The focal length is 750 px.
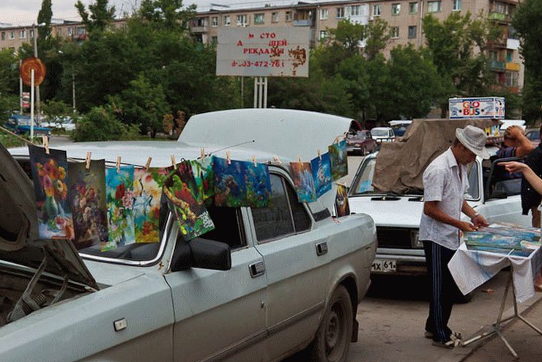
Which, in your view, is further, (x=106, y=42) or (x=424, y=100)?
(x=424, y=100)

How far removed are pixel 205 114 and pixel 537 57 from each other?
60993 mm

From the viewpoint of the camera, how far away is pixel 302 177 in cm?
555

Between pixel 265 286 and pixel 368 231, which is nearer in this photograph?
pixel 265 286

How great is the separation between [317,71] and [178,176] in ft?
183

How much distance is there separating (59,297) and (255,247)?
58.9 inches

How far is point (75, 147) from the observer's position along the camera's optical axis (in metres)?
5.09

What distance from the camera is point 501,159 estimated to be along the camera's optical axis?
9644mm

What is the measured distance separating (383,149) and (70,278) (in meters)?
6.82

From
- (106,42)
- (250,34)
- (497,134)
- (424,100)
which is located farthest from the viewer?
(424,100)

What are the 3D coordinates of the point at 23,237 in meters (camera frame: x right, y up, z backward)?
(-1.23, -0.28, -3.71)

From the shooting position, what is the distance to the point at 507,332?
7.36 meters

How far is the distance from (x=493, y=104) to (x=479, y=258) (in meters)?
7.80

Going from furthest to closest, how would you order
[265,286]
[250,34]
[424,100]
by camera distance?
[424,100] > [250,34] > [265,286]

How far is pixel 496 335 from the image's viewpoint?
7.17 m

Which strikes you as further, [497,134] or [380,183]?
[497,134]

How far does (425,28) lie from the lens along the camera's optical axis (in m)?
71.9

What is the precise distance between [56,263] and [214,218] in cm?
122

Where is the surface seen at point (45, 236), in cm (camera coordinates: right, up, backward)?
(-99, -24, -330)

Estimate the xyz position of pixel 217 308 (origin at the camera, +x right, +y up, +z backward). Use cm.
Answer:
(-30, -71, -420)

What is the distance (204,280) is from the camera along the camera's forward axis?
413cm

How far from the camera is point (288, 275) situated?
499 cm

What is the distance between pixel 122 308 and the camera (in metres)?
3.53
